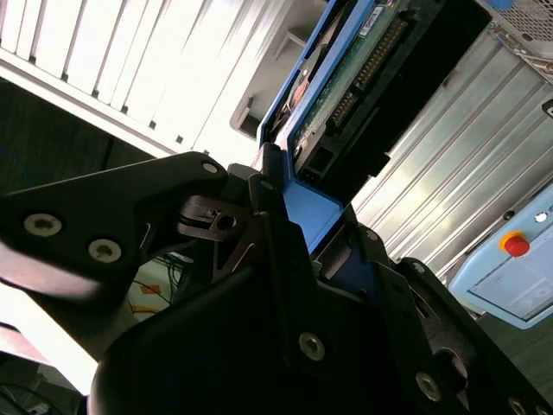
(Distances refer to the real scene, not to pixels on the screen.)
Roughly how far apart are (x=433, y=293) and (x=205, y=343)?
0.08m

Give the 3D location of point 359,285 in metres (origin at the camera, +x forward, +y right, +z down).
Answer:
(0.107, 0.026, 0.025)

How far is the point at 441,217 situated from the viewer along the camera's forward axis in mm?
528

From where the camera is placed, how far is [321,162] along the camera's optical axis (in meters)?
0.13

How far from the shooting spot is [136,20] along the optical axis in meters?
0.40

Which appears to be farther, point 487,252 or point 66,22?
point 487,252

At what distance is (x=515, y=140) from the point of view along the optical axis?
46.4 centimetres

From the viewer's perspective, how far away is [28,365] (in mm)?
1789

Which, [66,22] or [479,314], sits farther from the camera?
[479,314]

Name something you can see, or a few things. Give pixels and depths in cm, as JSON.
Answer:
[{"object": "red button", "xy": [516, 245], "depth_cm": 48.0}, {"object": "disk", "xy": [346, 78], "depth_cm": 12.3}]

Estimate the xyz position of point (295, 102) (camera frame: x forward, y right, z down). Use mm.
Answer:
(189, 11, -57)

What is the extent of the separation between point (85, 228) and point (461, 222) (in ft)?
1.86

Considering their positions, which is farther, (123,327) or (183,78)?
(183,78)

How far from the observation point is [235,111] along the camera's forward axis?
1.437ft

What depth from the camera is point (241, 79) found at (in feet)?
1.41

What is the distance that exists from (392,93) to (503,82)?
415mm

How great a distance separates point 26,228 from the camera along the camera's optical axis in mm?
65

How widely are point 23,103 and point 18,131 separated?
5.00 inches
